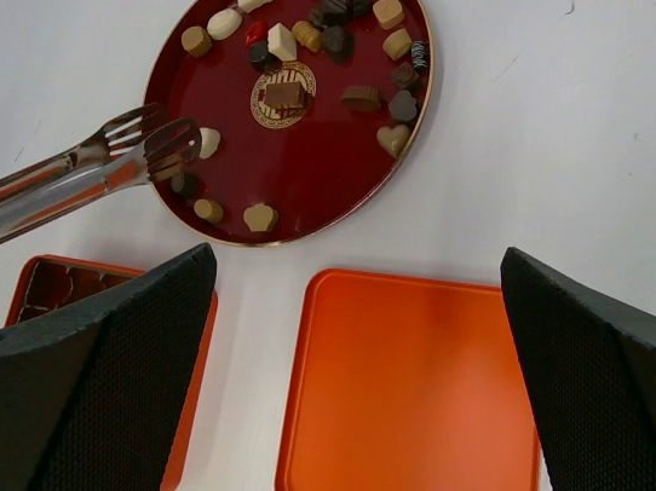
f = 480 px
Checking alignment with the orange lid near [407, 399]: does the arm go left or right?
right

Checking alignment with the chocolate near [337, 40]: does the arm go left or right?
left

Checking alignment with the round red plate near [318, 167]: does the arm go left or right?
left

Checking alignment with the orange box near [46, 272]: does the arm go left or right?
left

Is the gripper going to be short of the chocolate near [337, 40] even after moving 72 cm in the direction it points? True or false?
false

